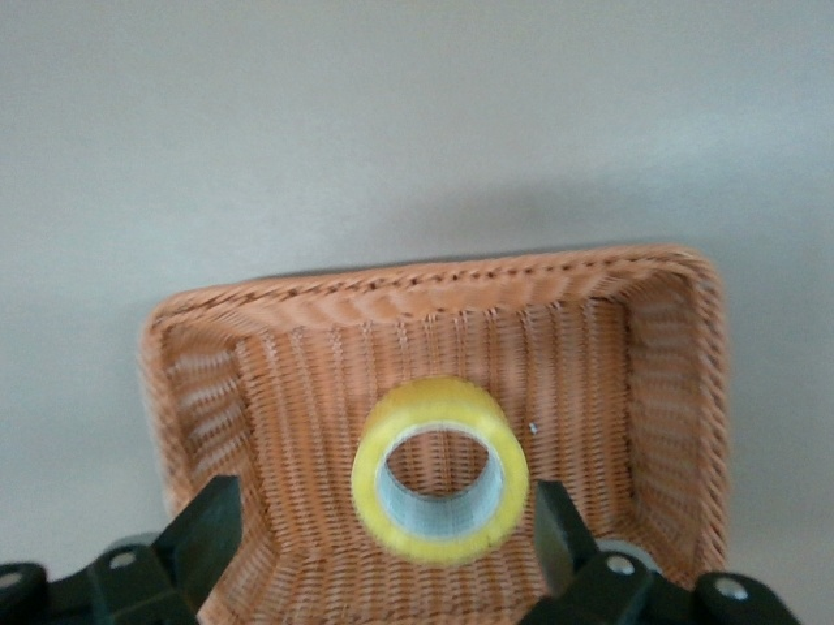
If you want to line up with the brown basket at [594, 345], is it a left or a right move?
right
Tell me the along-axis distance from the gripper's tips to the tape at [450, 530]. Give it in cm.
16.5
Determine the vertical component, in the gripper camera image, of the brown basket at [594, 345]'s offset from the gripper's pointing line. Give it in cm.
2.6 up
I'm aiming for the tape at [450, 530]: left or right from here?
right
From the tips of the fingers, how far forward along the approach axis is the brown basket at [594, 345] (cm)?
19.5
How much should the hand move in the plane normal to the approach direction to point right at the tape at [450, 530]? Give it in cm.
2.9 right / 9.5 down
